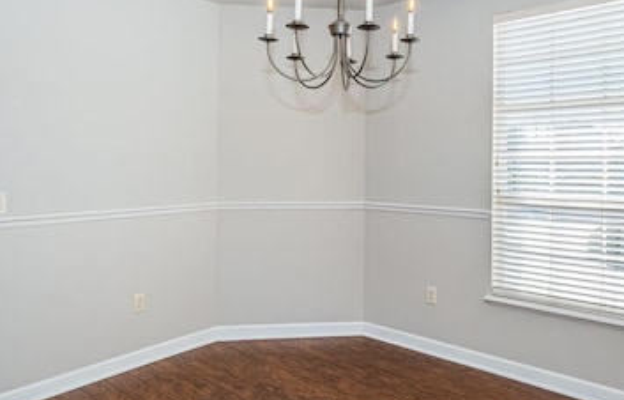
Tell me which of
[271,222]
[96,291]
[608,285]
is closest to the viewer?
[608,285]

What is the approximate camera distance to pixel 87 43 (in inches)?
127

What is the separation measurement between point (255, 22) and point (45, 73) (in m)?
1.50

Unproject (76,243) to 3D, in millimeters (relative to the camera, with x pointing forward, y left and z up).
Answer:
(3280, 1393, -251)

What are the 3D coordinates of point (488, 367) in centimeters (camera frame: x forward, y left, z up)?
(338, -116, -108)

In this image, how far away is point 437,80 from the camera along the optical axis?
3.55 m

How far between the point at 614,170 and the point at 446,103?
1.17m

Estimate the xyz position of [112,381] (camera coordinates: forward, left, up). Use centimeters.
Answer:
(340, 121, -111)

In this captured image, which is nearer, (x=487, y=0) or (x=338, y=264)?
(x=487, y=0)

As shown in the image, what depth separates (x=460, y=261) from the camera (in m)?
3.53

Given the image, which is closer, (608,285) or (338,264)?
(608,285)

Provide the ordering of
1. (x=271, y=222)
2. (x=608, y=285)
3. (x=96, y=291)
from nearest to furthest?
1. (x=608, y=285)
2. (x=96, y=291)
3. (x=271, y=222)

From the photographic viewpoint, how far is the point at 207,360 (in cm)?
368

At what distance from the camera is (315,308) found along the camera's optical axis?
4.11 m

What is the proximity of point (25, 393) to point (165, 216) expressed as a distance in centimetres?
127

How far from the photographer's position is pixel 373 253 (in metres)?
4.04

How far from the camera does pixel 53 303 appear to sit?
3202 millimetres

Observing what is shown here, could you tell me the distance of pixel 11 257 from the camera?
301 centimetres

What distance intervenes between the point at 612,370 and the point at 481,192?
126cm

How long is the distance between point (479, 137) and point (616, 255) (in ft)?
3.55

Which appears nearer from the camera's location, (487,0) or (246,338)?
(487,0)

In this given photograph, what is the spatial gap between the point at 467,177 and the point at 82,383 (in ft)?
8.94

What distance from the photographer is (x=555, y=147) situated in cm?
301
